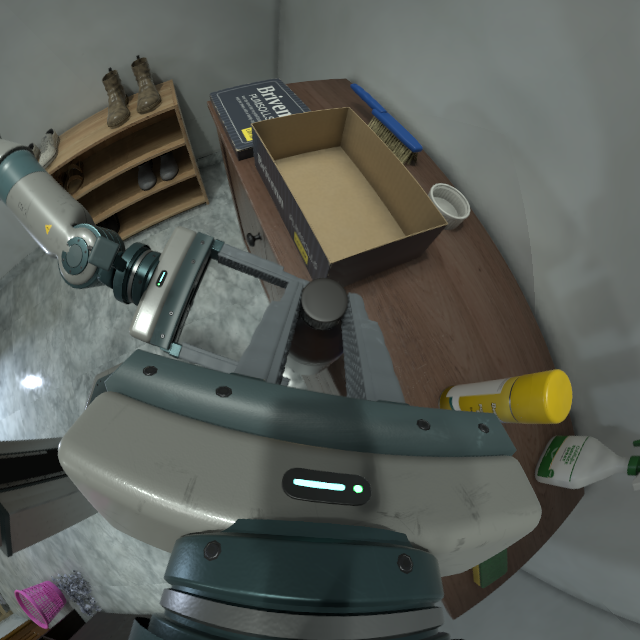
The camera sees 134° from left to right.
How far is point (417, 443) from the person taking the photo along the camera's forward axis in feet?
0.218

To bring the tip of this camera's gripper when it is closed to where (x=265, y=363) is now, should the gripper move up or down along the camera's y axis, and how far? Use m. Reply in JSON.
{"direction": "down", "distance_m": 0.030}

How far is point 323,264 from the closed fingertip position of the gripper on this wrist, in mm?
145

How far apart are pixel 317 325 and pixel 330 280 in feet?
0.109

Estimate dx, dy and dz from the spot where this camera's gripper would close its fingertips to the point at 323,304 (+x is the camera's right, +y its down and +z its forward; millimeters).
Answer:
(0, 3, -20)

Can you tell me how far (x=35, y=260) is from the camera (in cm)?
116.5

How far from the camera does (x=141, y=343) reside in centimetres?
113.8

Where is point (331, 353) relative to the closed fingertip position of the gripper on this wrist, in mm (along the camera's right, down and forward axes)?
(8, 43, 27)

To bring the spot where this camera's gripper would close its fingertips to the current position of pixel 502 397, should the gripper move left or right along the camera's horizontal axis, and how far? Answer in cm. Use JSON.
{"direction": "right", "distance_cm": 20.1}

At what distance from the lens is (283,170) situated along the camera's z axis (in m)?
0.485

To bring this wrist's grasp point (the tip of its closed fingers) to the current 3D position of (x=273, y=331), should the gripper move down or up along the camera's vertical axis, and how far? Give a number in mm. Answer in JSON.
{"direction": "down", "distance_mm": 19}

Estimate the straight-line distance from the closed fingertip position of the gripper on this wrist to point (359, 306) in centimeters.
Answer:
3.7

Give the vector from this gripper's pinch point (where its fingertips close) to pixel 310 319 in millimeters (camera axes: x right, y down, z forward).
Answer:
(-9, 13, -21)

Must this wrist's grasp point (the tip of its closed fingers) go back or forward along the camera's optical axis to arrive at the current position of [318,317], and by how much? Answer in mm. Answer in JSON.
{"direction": "back", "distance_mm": 23}

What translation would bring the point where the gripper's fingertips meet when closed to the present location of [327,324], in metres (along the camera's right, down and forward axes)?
(0.003, 0.017, -0.017)

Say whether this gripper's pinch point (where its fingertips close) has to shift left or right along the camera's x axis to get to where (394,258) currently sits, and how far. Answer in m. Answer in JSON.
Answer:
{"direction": "right", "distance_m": 0.112}

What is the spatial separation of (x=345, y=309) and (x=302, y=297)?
31 millimetres

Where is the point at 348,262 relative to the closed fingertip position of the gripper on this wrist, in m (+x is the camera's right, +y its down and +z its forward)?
(0.033, -0.059, 0.130)

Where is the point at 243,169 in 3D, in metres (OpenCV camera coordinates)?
(-0.154, -0.303, 0.479)

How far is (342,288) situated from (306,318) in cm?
3.3
